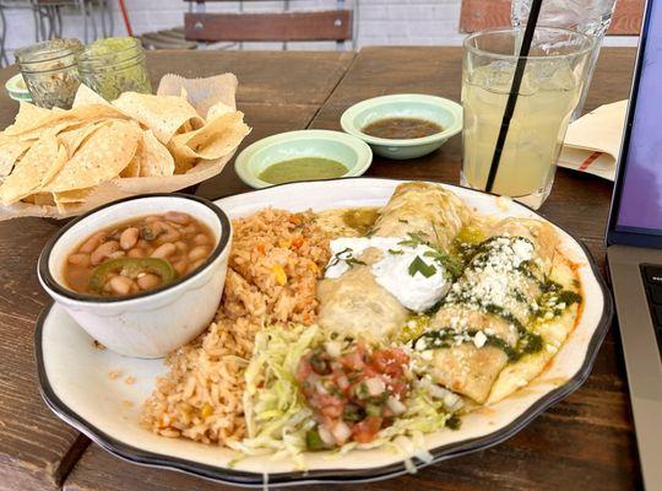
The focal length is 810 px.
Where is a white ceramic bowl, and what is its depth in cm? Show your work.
Location: (150, 307)
Opposite edges: (47, 290), (226, 270)
Size in the image = √((226 − 47)² + (290 − 270)²) = 180 px
Physical size ≈ 9.9 cm
Depth = focal length × physical size ÷ size in the image = 810 × 9.9 ÷ 180 = 44.5 cm
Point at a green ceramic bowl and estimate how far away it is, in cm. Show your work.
Location: (302, 149)
Opposite edges: (234, 161), (369, 147)
Size in the image = √((369 − 234)² + (161 − 147)²) = 136 px
Physical size ≈ 10.8 cm
Depth = focal length × physical size ÷ size in the image = 810 × 10.8 ÷ 136 = 64.3 cm
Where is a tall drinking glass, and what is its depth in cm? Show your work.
Location: (530, 107)
Opposite edges: (502, 194), (537, 28)
Size in the image = √((537 − 502)² + (194 − 28)²) = 170 px
Physical size ≈ 12.0 cm
Depth = focal length × physical size ÷ size in the image = 810 × 12.0 ÷ 170 = 57.2 cm
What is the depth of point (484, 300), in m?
0.468
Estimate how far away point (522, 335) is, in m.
0.454
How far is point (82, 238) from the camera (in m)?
0.477
